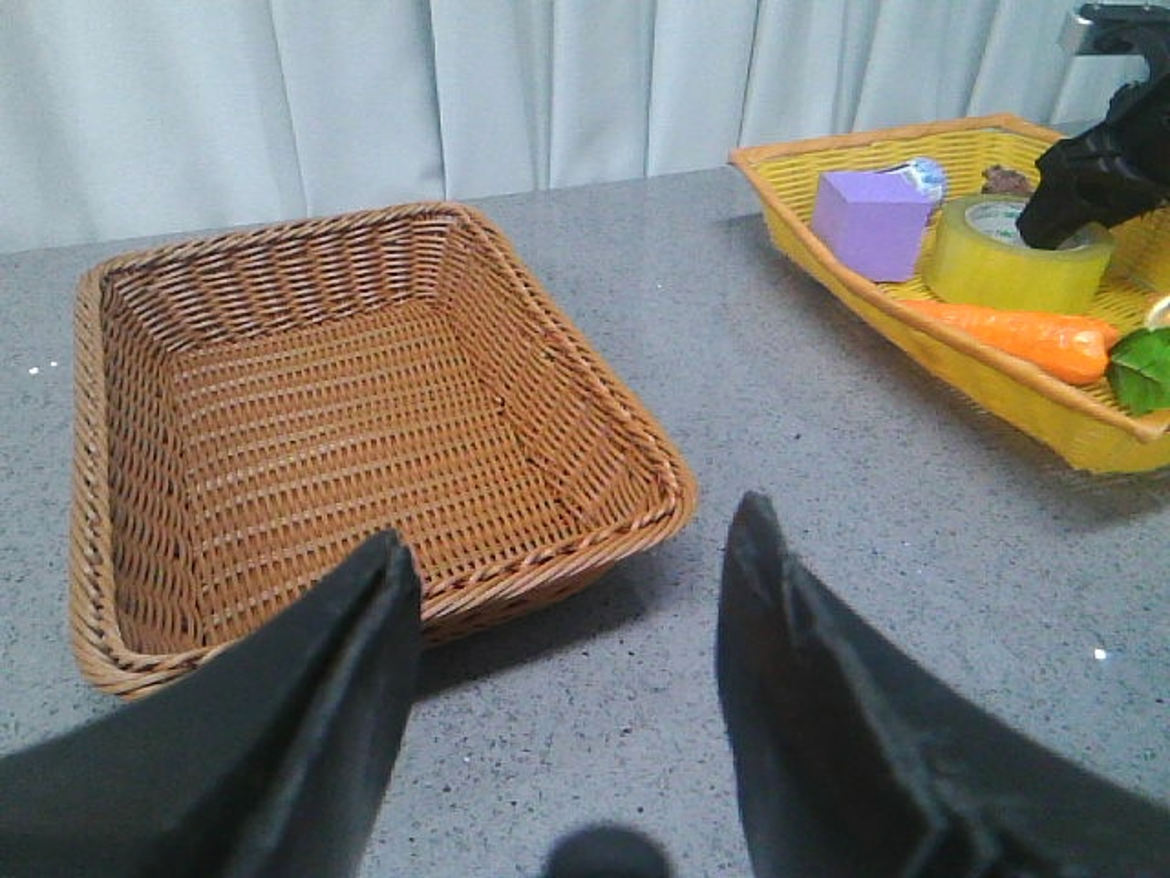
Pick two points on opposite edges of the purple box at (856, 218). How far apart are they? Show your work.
Real size ~ 7.7 cm
Edge pixels: (814, 205), (920, 238)
Size in pixels = sqrt((920 - 814)**2 + (238 - 205)**2) = 111 px
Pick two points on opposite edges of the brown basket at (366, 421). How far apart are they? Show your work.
Real size ~ 24.1 cm
Edge pixels: (74, 486), (618, 382)
Size in pixels = sqrt((618 - 74)**2 + (486 - 382)**2) = 554 px
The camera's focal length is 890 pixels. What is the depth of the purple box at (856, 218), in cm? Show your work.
Depth = focal length * real size / size in pixels = 890 * 7.7 / 111 = 61.7 cm
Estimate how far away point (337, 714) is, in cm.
8.5
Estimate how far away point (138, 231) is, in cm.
70.9
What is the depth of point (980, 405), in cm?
50.3
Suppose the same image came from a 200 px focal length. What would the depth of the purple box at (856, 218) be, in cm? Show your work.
Depth = focal length * real size / size in pixels = 200 * 7.7 / 111 = 13.9 cm
